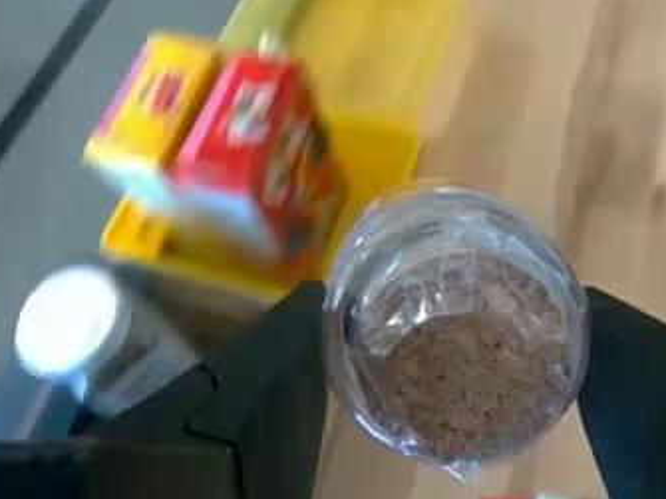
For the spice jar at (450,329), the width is 3.9 centimeters.
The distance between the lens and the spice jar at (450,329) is 8.4 centimeters.
